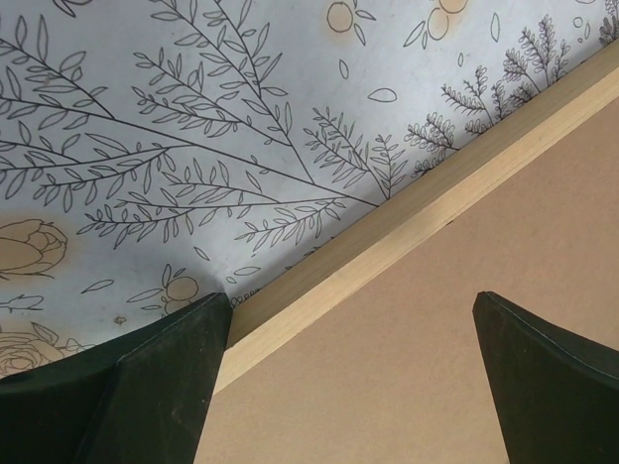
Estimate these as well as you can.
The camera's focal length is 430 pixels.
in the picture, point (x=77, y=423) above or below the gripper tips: below
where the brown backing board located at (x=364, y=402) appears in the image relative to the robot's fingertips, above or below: below
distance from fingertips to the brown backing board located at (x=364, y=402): 8.9 cm
